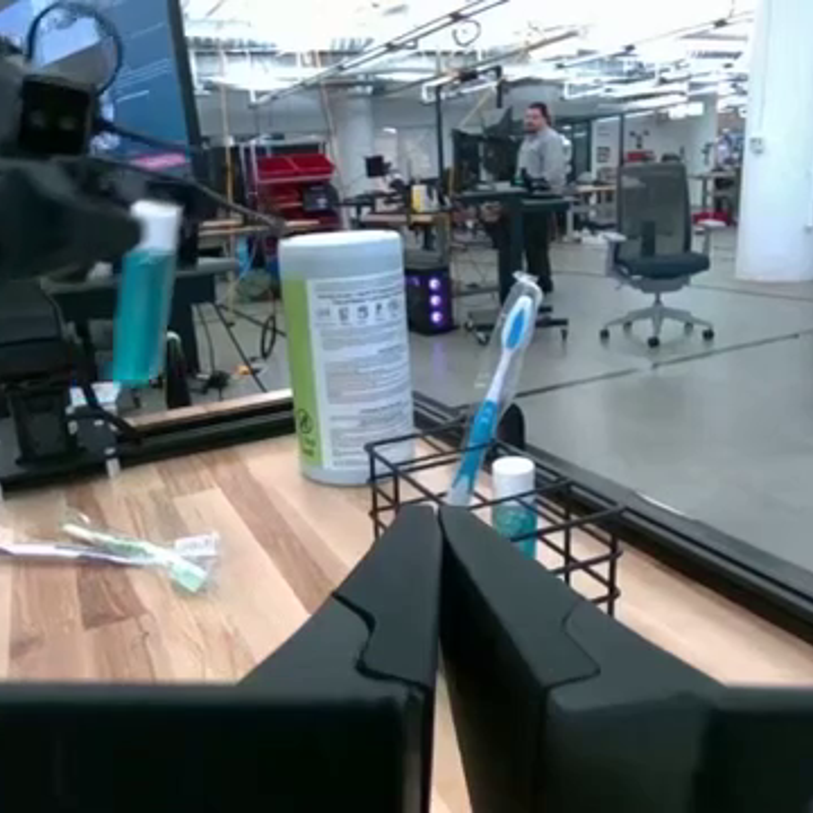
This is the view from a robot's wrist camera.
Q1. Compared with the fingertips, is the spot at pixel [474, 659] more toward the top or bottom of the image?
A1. bottom

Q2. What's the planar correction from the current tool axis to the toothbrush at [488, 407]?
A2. 6.2 cm right, then 9.9 cm down

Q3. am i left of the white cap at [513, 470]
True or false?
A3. true

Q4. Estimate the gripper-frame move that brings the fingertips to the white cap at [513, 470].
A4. 6.9 cm right, then 11.9 cm down, then 26.8 cm forward

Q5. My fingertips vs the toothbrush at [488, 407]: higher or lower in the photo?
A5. lower

